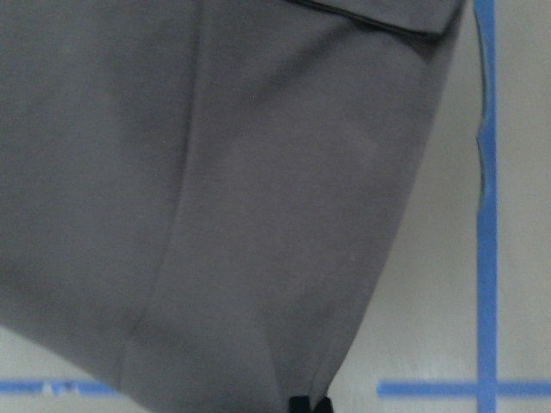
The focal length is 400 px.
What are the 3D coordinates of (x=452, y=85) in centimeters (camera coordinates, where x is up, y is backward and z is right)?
(6.3, -20.9, 9.3)

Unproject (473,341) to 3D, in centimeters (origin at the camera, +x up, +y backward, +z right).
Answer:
(-7.6, -22.1, 11.0)

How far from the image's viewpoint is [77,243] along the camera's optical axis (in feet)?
0.747

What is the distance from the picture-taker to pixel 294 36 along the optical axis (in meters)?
0.213

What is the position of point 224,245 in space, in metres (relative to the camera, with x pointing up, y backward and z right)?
(-0.022, -0.217, -0.029)

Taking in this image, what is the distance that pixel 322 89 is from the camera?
0.219 m

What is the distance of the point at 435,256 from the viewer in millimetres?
219

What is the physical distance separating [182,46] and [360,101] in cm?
10.3

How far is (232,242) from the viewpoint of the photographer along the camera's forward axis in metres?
0.217

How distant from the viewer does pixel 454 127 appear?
0.211 meters

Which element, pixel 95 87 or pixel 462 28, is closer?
pixel 462 28

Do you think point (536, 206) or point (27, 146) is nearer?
point (536, 206)

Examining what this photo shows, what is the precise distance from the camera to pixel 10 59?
8.96 inches

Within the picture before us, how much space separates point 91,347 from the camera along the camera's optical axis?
0.743 feet

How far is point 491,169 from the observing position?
0.697ft

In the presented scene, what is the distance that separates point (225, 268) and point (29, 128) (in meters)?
0.141

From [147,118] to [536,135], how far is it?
210 millimetres

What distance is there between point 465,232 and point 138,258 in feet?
0.594

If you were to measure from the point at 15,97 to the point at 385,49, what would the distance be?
212 mm

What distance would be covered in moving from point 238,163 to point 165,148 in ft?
0.139
